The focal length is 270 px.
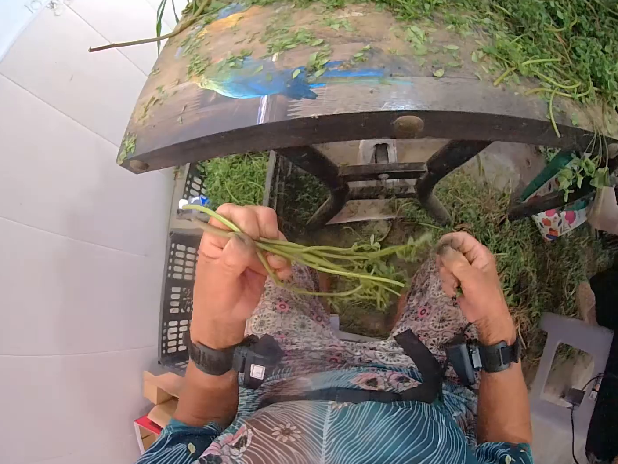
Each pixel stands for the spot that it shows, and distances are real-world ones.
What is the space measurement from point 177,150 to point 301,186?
73.7cm

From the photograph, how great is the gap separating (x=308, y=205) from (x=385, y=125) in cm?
77.6

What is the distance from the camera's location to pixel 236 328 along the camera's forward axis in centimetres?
24.4

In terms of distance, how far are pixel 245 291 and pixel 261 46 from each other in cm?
28.5

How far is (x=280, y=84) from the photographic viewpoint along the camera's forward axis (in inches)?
9.68

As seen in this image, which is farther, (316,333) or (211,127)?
(316,333)

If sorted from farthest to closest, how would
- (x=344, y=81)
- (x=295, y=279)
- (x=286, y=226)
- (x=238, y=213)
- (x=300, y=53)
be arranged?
(x=286, y=226)
(x=295, y=279)
(x=300, y=53)
(x=344, y=81)
(x=238, y=213)

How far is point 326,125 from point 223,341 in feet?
0.748

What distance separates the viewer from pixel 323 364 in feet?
1.219

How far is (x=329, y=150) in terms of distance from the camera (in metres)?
1.033

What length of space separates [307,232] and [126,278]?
77.4 cm

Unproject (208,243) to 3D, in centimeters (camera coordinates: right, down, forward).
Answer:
(-8.5, 1.0, 21.9)

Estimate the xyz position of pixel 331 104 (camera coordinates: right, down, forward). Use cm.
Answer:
(2.1, -11.5, 22.5)

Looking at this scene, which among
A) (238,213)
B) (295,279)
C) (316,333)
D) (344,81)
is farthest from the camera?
(295,279)

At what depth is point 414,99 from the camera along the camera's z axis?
0.680ft

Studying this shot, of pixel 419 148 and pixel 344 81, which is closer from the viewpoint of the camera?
pixel 344 81

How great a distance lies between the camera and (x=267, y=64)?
0.260 meters

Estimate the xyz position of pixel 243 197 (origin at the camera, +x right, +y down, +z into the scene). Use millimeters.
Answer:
(-198, -106, 798)

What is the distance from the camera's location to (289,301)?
0.462m

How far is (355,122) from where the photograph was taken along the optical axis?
23.2 centimetres

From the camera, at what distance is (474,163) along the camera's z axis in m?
0.873

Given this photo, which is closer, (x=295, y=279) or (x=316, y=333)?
(x=316, y=333)

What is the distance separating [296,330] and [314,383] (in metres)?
0.132
